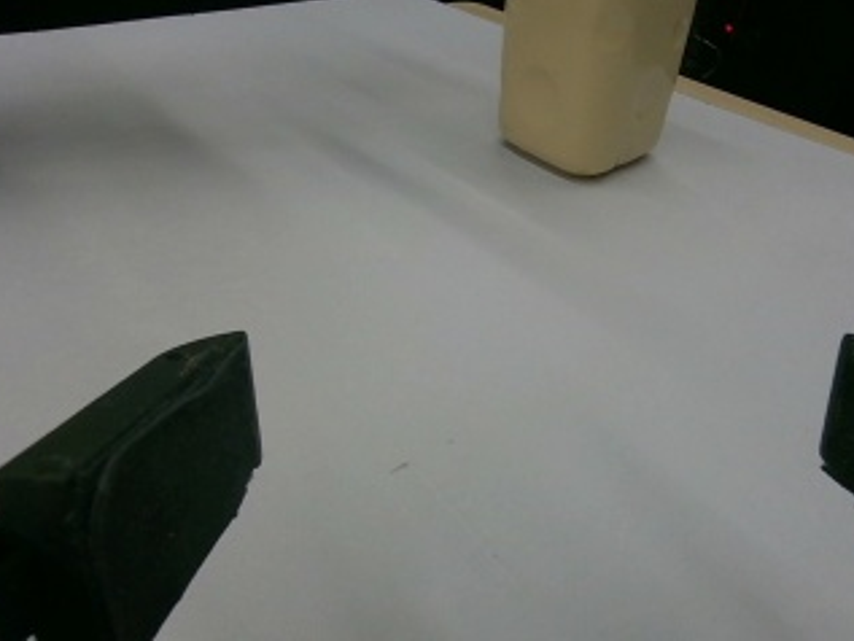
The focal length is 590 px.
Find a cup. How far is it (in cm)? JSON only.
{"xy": [594, 76], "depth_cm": 30.1}
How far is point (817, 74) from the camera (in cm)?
162.4
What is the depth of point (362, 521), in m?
0.17
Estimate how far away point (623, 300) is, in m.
0.26
